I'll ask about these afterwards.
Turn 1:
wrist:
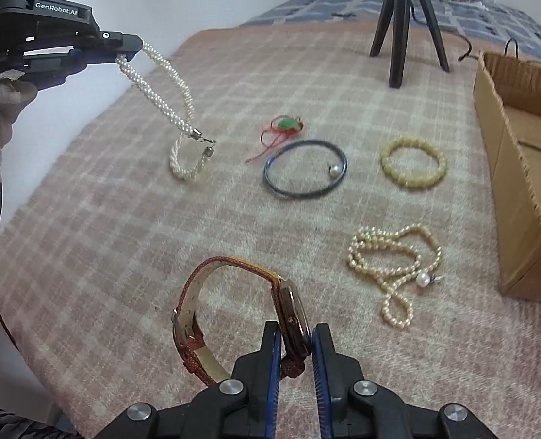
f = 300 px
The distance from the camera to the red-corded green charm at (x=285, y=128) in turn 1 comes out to 291 millimetres.
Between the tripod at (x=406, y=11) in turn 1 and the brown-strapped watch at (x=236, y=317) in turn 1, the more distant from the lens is the tripod.
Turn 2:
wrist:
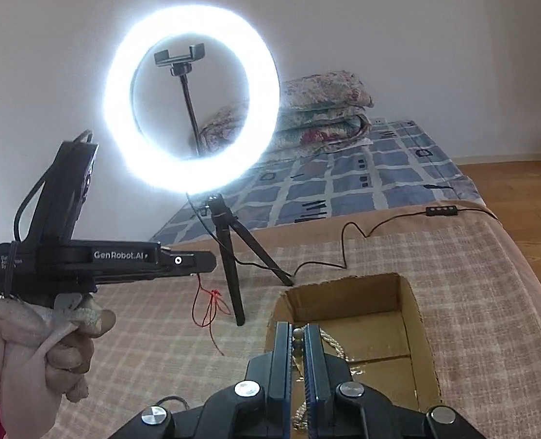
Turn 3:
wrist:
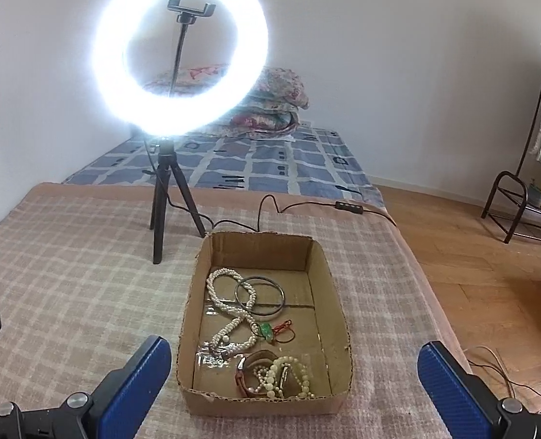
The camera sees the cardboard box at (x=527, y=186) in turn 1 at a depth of 117 millimetres.
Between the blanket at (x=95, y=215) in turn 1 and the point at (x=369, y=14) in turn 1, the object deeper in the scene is the point at (x=369, y=14) in turn 1.
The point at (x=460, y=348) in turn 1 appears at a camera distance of 134 millimetres.
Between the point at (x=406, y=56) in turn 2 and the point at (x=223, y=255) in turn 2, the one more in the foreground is the point at (x=223, y=255) in turn 2.
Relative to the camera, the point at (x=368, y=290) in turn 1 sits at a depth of 172 millimetres.
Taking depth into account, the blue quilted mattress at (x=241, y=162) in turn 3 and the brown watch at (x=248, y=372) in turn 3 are 795 millimetres apart.
